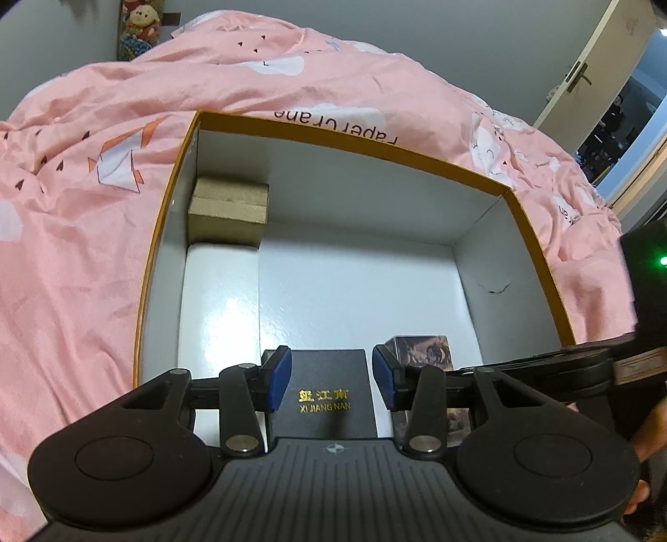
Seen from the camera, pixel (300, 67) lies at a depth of 43.5 centimeters.
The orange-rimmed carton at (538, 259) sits 24.2 centimeters from the camera.
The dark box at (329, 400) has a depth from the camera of 19.6 centimeters.
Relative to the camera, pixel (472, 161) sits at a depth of 44.8 centimeters.
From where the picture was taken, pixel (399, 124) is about 39.2 centimeters away.
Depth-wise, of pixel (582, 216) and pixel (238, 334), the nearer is pixel (238, 334).
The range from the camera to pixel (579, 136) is 156.3 centimeters.
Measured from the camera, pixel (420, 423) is 6.8 centimeters away.
